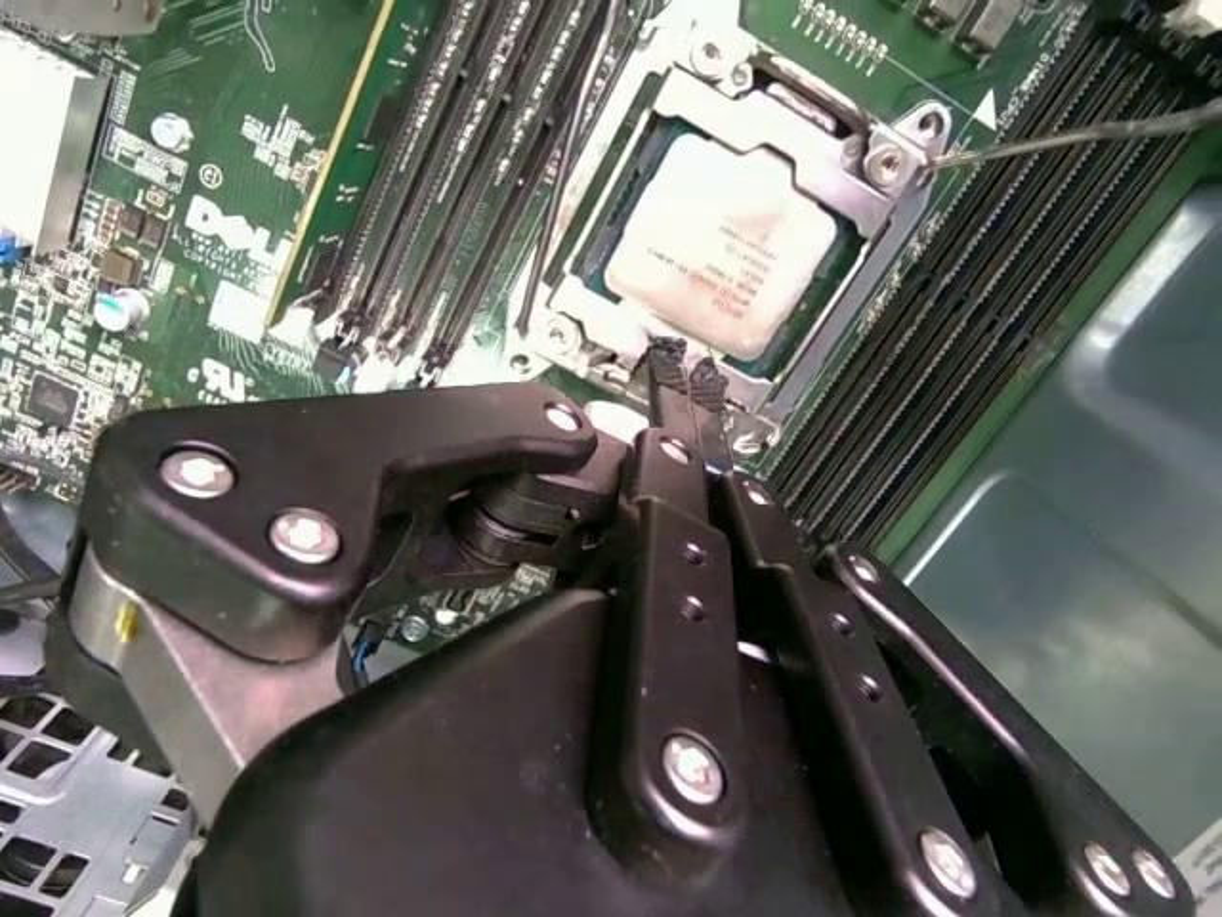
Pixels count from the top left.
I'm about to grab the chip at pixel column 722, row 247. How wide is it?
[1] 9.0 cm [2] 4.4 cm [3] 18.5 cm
2
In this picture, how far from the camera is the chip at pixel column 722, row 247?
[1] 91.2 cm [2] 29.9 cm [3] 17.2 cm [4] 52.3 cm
3
